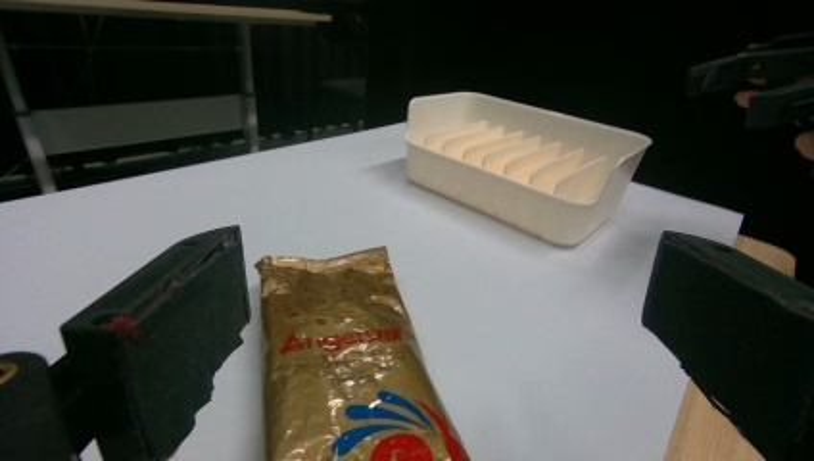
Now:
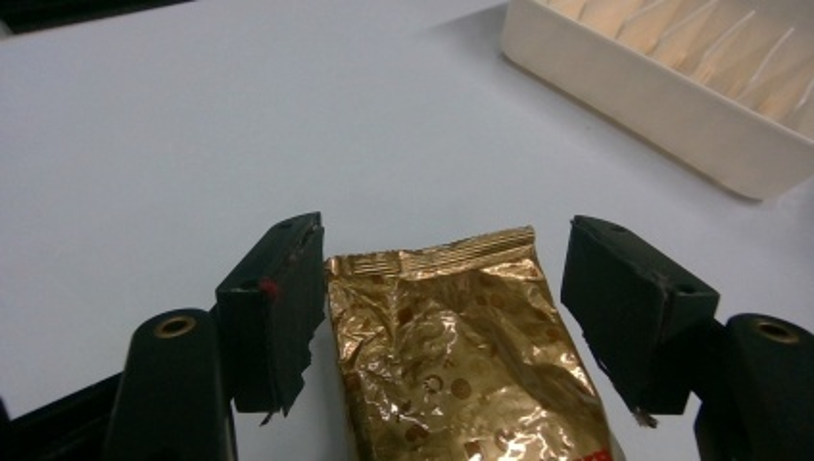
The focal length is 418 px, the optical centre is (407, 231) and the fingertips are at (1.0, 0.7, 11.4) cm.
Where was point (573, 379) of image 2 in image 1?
[393, 309]
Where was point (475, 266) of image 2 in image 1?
[349, 266]
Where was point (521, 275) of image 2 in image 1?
[376, 270]
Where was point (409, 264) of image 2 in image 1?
[311, 265]
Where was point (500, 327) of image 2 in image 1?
[356, 289]
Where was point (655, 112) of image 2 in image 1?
[494, 199]
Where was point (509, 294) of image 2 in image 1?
[367, 278]
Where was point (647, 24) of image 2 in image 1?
[478, 149]
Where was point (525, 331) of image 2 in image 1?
[370, 290]
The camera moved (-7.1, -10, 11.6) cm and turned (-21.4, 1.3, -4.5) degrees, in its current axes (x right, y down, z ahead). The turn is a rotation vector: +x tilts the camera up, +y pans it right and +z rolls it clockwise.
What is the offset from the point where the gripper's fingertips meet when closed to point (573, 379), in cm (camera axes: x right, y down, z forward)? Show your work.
Match in image 1: (393, 309)
Lens distortion: small
Corrected for the turn = (393, 309) rotated by (21.4, -1.3, 4.5) degrees = (383, 149)
Parallax in y = 149 - 379 = -230 px
Pixels from centre = 149 - 231 = -82 px
Depth = (focal length * move down - pixels from centre * move ahead) / parallax = (418 * (-10) - (-82) * 11.6) / (-230) = (-4180 - (-951.2)) / (-230) = -3228.8 / (-230) = 14.0 cm
Right of the camera = (x - centre x) * depth / focal length = (573 - 407) * 14.0 / 418 = 5.6 cm
Down from the camera = (y - centre y) * depth / focal length = (379 - 231) * 14.0 / 418 = 5.0 cm
From the fingertips = (right, down, depth) - fingertips = (5.6, 5.0, 14.0) - (1.0, 0.7, 11.4) = (4.6, 4.3, 2.6) cm
Would the fingertips close on that exact spot? no
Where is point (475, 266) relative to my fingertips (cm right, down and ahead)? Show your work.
Match in image 1: (349, 266)
Lens distortion: small
Corrected for the turn = (349, 266) rotated by (21.4, -1.3, 4.5) degrees = (340, 101)
Parallax in y = 101 - 266 = -165 px
Pixels from centre = 101 - 231 = -130 px
Depth = (focal length * move down - pixels from centre * move ahead) / parallax = (418 * (-10) - (-130) * 11.6) / (-165) = (-4180 - (-1508)) / (-165) = -2672 / (-165) = 16.2 cm
Right of the camera = (x - centre x) * depth / focal length = (475 - 407) * 16.2 / 418 = 2.6 cm
Down from the camera = (y - centre y) * depth / focal length = (266 - 231) * 16.2 / 418 = 1.4 cm
From the fingertips = (right, down, depth) - fingertips = (2.6, 1.4, 16.2) - (1.0, 0.7, 11.4) = (1.6, 0.7, 4.8) cm
Would the fingertips close on that exact spot? no
